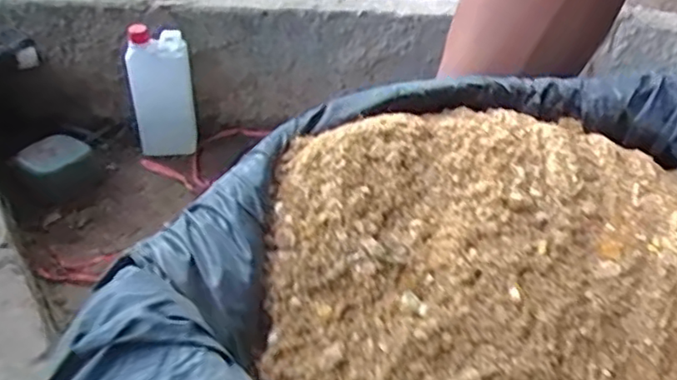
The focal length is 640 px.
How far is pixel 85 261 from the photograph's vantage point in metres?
0.914

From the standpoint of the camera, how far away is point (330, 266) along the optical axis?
7.90 inches

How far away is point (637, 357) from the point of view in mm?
217

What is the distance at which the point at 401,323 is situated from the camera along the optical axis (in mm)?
195

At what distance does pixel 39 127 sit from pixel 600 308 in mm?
1117

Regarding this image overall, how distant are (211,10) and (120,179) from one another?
320 millimetres

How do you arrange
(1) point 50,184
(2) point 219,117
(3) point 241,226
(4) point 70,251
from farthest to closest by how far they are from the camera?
(2) point 219,117 > (1) point 50,184 > (4) point 70,251 > (3) point 241,226

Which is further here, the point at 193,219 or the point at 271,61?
the point at 271,61

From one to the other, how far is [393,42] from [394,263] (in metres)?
0.897

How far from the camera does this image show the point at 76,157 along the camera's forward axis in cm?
104.4

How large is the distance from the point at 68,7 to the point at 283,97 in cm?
39.1

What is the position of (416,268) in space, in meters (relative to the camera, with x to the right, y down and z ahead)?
(0.025, 0.025, 0.206)

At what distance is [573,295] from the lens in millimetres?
216

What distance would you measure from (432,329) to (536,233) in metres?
0.059

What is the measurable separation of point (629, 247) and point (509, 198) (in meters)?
0.047

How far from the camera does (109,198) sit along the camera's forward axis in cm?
104.0

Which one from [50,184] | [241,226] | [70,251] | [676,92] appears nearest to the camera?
[241,226]

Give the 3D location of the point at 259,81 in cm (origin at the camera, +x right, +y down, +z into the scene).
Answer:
(-13.7, -19.0, 112.1)

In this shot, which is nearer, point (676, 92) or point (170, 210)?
point (676, 92)

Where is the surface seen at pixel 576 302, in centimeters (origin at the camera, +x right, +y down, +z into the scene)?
(8.0, 3.8, 21.5)

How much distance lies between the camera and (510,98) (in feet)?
0.910

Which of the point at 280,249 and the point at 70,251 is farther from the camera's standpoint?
the point at 70,251

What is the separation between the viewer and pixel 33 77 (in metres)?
1.075
